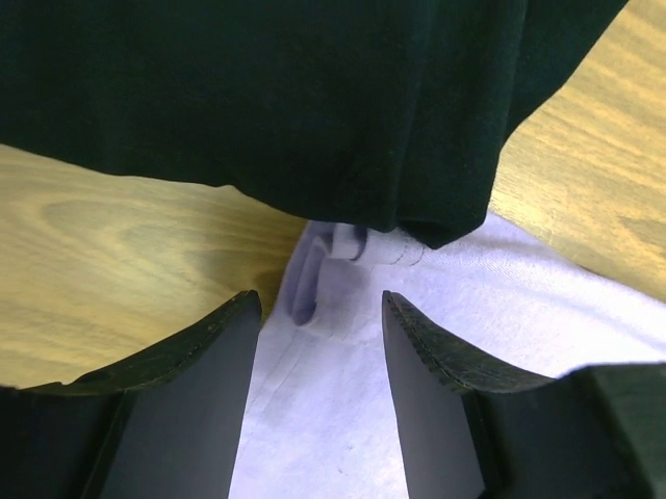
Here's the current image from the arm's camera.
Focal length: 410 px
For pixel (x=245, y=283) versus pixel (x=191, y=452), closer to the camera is pixel (x=191, y=452).
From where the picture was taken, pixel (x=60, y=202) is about 140 millimetres away.
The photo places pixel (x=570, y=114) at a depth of 158 millimetres.
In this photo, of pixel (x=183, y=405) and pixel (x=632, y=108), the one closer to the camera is pixel (x=183, y=405).
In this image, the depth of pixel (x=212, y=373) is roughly 97 millimetres.
